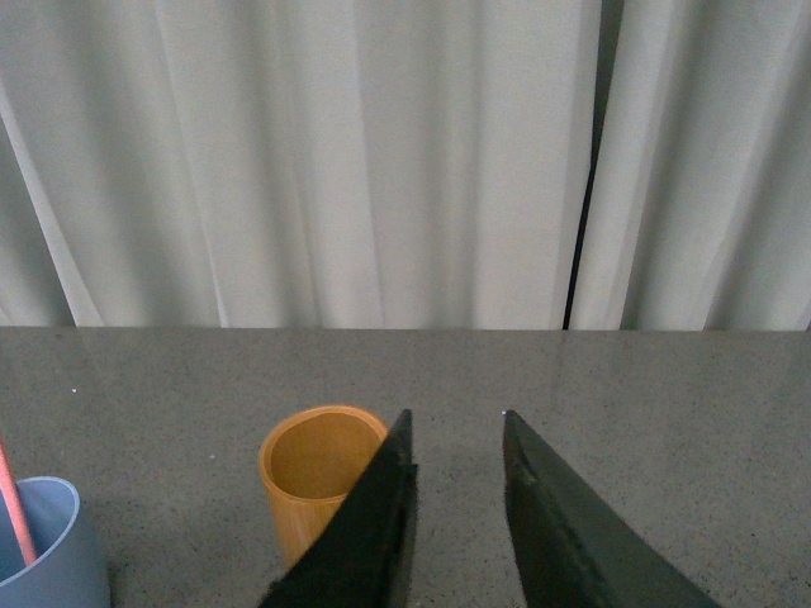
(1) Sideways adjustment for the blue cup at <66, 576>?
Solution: 7.5 in left
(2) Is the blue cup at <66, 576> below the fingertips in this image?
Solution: yes
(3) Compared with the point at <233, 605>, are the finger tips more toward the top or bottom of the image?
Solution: top
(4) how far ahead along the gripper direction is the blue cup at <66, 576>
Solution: 3.3 in
